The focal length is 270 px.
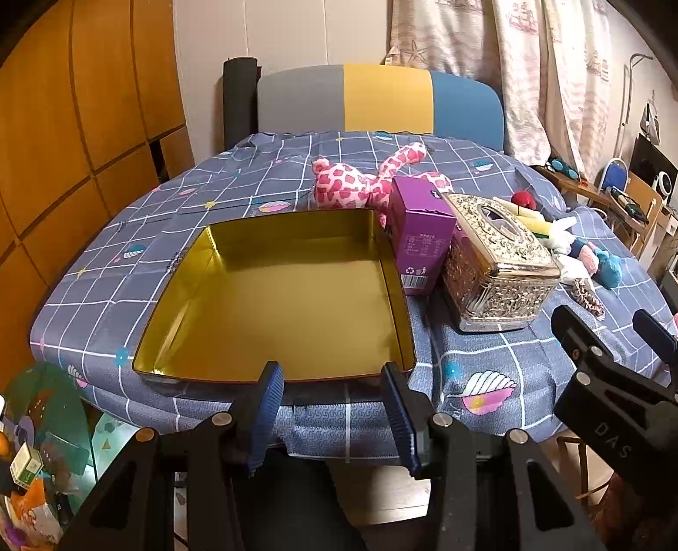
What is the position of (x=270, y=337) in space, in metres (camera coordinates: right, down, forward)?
(-0.078, 0.070, 0.290)

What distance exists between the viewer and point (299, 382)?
0.647 ft

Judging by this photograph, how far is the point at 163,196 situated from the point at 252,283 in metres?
0.586

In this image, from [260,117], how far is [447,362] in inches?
46.37

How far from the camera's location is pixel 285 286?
0.353 metres

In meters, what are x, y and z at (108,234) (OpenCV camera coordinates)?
(-0.646, -0.132, 0.540)

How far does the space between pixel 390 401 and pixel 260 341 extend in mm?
221

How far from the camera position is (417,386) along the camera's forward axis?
246mm

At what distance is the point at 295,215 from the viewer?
1.328 ft

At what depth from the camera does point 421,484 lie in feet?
1.788

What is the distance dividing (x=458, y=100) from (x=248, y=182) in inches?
38.01

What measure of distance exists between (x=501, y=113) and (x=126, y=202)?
1670 millimetres

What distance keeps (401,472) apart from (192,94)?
6.229ft

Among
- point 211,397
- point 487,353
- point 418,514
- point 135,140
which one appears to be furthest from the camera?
point 135,140

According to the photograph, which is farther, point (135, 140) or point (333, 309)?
point (135, 140)

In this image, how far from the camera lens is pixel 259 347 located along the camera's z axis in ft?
0.918

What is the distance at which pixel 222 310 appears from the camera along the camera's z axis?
322 millimetres

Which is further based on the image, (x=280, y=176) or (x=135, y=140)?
(x=135, y=140)

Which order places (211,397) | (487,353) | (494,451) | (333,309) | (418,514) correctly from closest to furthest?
(494,451), (211,397), (487,353), (333,309), (418,514)

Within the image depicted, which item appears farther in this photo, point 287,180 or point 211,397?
point 287,180

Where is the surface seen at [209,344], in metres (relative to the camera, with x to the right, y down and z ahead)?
(-0.152, 0.080, 0.281)

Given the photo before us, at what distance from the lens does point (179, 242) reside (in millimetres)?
459

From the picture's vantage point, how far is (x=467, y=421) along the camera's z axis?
221mm
